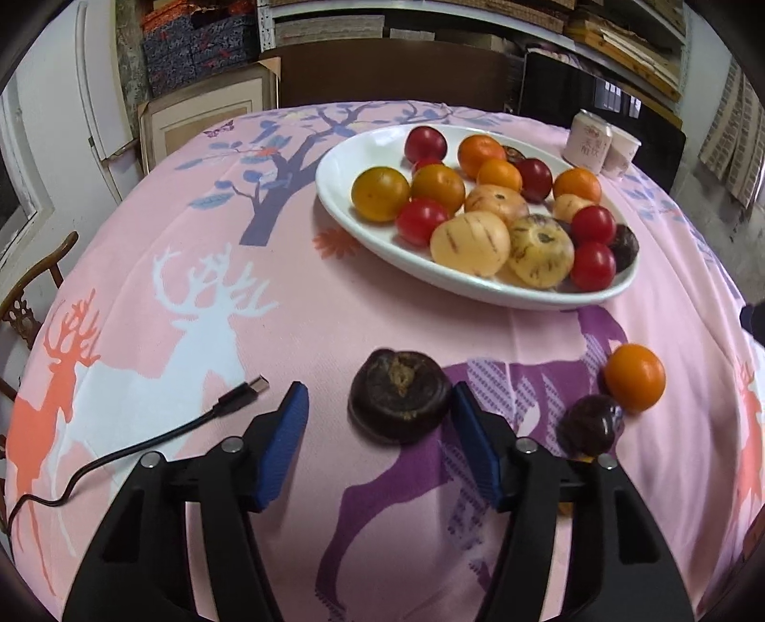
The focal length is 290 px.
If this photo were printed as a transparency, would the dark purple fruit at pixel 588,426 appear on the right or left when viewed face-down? left
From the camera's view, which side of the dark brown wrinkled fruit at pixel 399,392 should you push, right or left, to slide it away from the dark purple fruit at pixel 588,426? right
